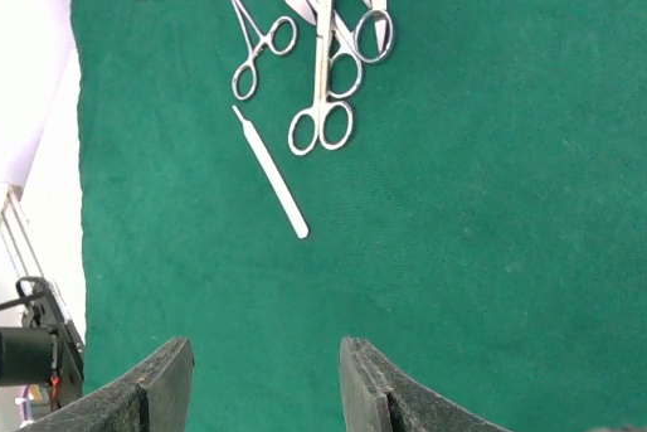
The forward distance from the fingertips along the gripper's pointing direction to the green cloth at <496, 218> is 0.09 m.
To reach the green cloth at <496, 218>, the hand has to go right.
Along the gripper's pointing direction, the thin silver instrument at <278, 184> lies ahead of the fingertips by 0.18 m.
